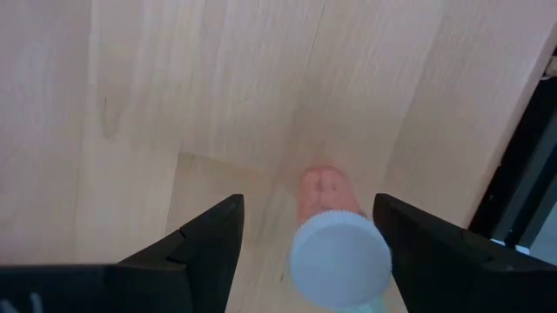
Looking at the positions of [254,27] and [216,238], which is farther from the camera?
[254,27]

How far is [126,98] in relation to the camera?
126 millimetres

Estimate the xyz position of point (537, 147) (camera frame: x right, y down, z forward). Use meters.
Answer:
(0.109, -0.005, 0.118)

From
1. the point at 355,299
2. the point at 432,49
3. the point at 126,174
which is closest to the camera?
the point at 355,299

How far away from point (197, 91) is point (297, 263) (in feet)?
0.29

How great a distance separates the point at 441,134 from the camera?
0.401 feet

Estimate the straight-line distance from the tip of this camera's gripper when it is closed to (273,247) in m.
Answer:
0.04

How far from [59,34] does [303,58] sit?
10.6 centimetres

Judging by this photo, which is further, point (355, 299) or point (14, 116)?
point (14, 116)

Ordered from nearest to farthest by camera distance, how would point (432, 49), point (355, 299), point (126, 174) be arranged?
point (355, 299) → point (432, 49) → point (126, 174)

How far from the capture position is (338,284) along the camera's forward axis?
7.0cm

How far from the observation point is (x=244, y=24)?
11.6cm

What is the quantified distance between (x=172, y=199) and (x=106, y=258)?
5.2 cm

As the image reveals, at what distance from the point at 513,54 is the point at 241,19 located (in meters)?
0.11

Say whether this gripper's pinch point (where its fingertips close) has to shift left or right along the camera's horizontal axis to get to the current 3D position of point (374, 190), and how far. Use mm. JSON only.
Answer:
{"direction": "right", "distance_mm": 33}

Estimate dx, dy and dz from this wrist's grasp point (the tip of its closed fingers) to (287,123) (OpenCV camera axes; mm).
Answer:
(-7, -35, 15)

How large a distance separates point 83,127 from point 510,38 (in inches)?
7.41

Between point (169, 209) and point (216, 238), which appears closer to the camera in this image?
point (216, 238)

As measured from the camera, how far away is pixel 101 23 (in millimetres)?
118

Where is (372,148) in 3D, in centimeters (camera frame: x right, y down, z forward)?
(4.1, -0.5, 12.5)

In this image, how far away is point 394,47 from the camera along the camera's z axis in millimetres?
115

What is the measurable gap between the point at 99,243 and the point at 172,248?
109mm

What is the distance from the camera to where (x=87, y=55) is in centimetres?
12.2

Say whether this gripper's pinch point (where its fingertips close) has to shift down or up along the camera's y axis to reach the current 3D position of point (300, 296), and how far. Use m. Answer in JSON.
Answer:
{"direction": "down", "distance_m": 0.053}

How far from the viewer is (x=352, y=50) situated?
116 millimetres

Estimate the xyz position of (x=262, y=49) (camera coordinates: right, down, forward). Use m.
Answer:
(-0.008, -0.046, 0.118)

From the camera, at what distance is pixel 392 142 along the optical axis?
0.12m
